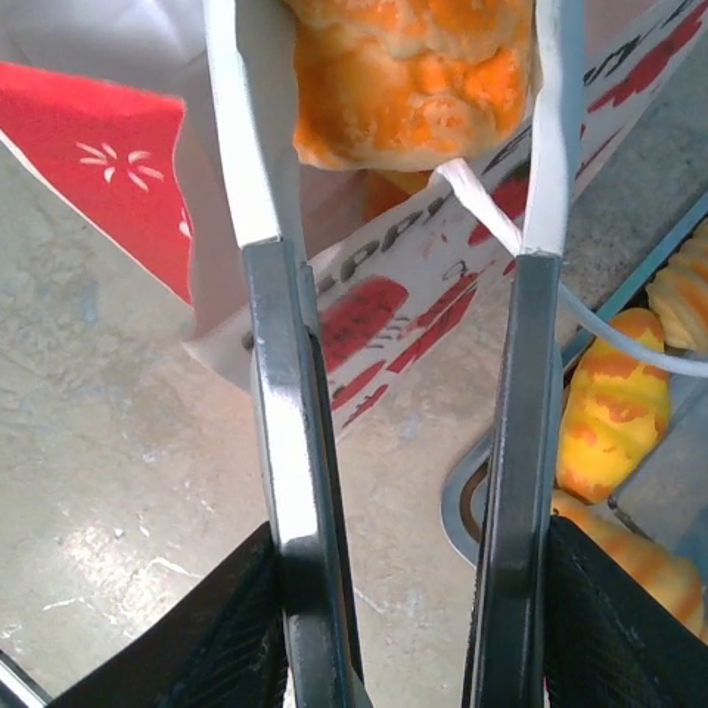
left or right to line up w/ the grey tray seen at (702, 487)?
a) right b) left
a)
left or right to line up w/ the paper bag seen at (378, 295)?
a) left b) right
a)
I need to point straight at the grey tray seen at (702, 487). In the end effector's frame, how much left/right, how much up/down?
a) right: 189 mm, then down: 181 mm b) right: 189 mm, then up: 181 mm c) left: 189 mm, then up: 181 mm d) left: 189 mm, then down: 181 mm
a)
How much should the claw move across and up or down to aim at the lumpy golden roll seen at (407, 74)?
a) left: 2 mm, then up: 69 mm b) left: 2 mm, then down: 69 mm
a)
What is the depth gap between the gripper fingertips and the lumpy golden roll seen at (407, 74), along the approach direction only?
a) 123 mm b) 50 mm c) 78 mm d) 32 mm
b)
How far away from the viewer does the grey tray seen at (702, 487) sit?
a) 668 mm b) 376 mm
b)
